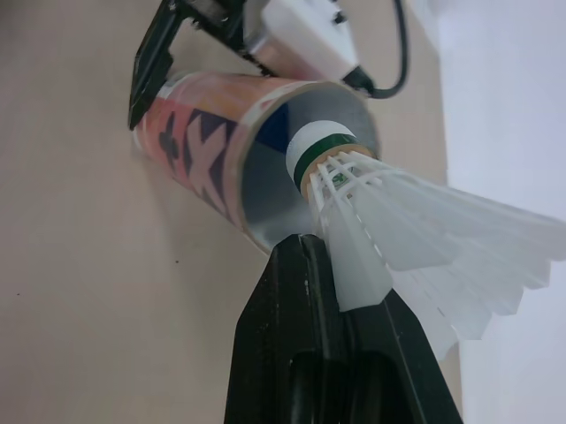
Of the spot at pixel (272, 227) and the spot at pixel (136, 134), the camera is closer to the spot at pixel (272, 227).
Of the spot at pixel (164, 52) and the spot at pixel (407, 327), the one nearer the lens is the spot at pixel (407, 327).
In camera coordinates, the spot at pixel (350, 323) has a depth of 6 centimeters.
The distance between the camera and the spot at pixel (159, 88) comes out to 20 centimeters.
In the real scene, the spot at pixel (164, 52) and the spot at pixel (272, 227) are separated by 13 centimeters, point to point.
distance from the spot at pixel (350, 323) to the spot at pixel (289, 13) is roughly 13 centimeters
